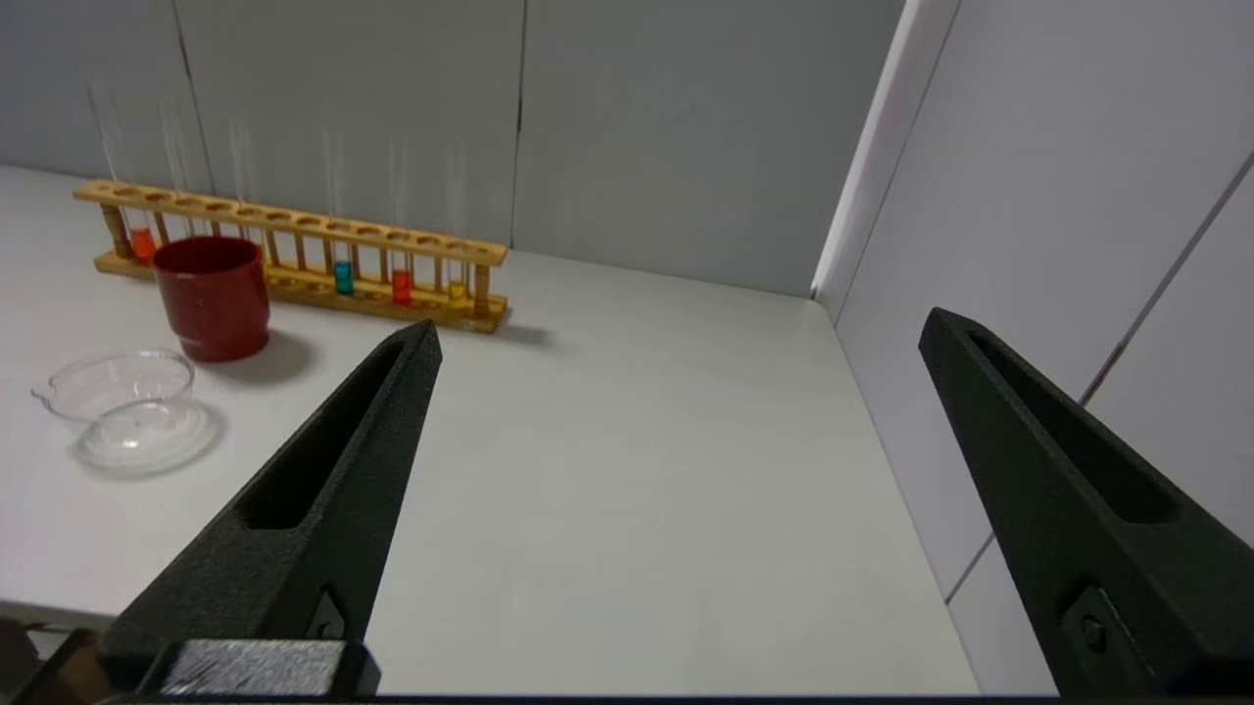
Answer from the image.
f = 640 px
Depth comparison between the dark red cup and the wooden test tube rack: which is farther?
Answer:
The wooden test tube rack
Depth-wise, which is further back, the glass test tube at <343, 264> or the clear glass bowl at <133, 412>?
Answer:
The glass test tube
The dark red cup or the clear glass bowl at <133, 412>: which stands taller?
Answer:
The dark red cup
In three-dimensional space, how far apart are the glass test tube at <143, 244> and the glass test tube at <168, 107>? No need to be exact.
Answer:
About 24 centimeters
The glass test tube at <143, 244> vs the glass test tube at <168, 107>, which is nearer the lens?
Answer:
The glass test tube at <143, 244>
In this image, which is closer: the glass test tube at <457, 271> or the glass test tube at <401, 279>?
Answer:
The glass test tube at <401, 279>
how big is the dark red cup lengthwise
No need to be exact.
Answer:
About 11 centimeters
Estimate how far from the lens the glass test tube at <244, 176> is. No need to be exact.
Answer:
About 82 centimeters
